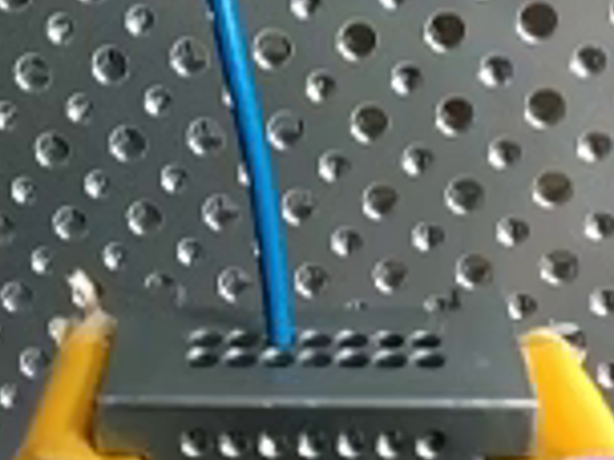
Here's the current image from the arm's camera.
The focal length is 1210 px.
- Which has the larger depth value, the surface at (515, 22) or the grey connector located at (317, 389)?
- the surface at (515, 22)
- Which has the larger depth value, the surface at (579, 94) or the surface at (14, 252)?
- the surface at (14, 252)
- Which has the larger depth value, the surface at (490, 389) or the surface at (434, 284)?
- the surface at (434, 284)
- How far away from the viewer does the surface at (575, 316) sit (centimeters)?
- 29.3 centimetres
